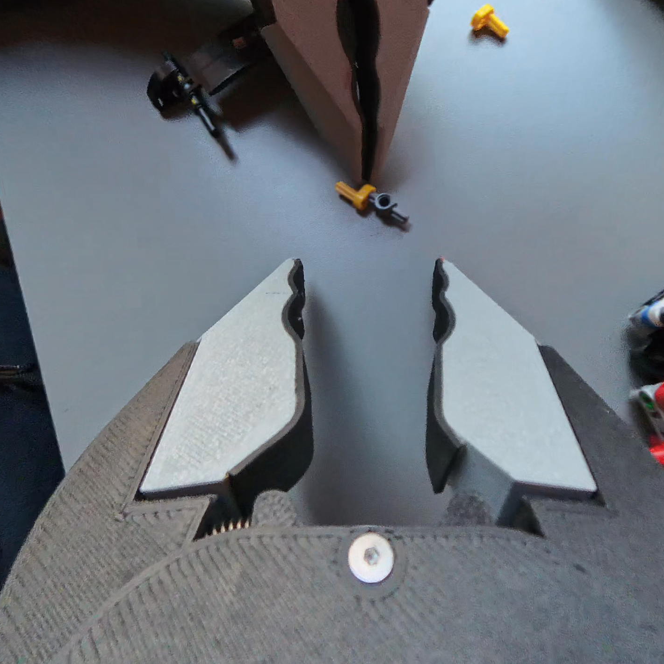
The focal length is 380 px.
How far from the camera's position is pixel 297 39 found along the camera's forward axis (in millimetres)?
114

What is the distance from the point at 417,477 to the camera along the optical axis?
0.460 ft

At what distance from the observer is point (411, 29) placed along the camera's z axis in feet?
0.400

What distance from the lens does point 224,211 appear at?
17.7 cm

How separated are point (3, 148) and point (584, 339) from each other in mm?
298

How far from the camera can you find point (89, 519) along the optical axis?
0.064m

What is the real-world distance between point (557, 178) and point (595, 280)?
0.046 m

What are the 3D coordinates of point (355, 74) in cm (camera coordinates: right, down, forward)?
(1.0, -10.1, 13.8)

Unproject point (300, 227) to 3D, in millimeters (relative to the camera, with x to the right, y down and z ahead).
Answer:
(-12, -47, 167)

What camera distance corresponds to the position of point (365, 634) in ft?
0.152

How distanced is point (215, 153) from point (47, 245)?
0.303 ft

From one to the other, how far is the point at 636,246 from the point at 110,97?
0.262 meters

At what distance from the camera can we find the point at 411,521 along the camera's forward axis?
138 mm

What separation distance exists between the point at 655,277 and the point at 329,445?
0.459ft

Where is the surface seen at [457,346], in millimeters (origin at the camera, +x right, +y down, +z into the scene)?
(31, 3, 90)

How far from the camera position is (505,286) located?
0.467ft

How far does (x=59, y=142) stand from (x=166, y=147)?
0.204ft

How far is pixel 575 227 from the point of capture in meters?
0.139
